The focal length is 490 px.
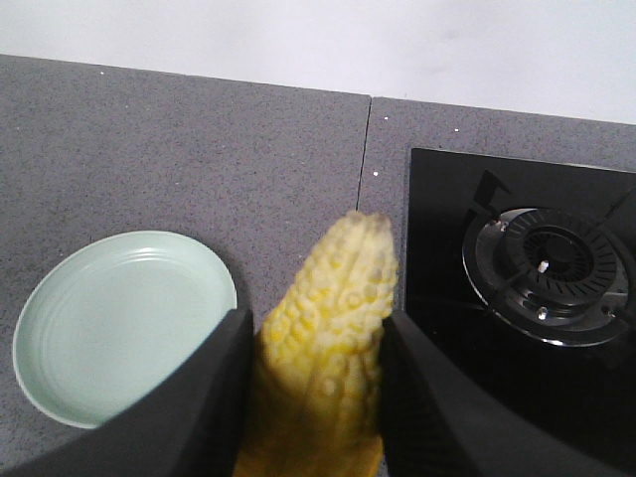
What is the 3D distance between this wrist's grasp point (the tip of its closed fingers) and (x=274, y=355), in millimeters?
16

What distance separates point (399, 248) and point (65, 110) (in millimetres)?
495

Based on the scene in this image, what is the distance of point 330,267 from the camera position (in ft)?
0.375

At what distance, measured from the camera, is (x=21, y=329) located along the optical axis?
0.449m

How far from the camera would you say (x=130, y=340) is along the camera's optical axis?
0.465m

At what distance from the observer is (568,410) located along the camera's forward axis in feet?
1.425

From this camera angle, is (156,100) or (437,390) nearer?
(437,390)

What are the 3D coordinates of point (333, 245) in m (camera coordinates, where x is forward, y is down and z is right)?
(0.119, 0.006, 0.004)

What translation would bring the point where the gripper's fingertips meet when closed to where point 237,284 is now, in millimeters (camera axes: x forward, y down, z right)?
(392, 35, -83)

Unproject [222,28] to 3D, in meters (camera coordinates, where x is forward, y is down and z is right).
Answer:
(0.671, -0.264, -0.128)

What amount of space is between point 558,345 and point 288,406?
0.444 metres

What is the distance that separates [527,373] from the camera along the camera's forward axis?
454mm

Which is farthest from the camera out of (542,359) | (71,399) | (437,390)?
(542,359)

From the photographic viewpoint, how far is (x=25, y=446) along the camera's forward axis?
41.0cm

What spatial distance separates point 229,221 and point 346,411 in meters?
0.476

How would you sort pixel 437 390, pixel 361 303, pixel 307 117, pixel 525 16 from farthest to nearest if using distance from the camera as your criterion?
pixel 307 117, pixel 525 16, pixel 361 303, pixel 437 390

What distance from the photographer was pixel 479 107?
707 millimetres

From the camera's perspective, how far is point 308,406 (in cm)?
10.3

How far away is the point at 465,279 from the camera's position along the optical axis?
1.696ft

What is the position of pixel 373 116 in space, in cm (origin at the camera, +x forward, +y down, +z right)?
(69.0, -14.9, 7.9)

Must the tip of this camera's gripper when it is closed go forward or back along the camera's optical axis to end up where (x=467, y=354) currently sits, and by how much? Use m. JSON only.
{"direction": "forward", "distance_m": 0.344}

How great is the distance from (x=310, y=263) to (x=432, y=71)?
0.617m

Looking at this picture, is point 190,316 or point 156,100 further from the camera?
point 156,100

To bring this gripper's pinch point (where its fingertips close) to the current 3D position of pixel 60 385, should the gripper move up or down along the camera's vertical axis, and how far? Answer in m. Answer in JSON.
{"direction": "down", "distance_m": 0.112}

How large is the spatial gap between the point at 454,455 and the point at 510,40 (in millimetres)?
656

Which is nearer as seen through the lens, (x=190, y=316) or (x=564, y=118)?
(x=190, y=316)

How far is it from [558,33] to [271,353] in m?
0.642
